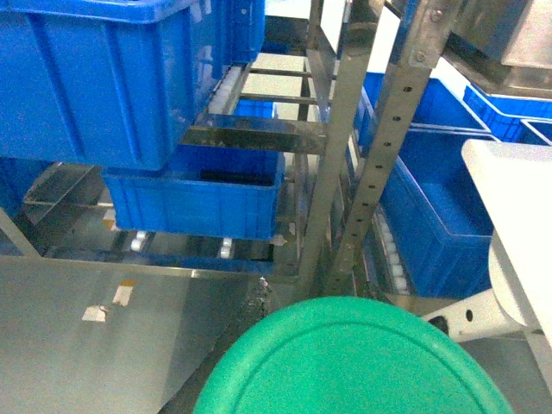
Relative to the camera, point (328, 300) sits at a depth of 0.095 m.
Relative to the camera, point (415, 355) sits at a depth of 0.072 m.
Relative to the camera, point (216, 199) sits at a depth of 0.849 m.
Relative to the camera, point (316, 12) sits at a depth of 1.050 m.
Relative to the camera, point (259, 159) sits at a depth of 1.128 m.
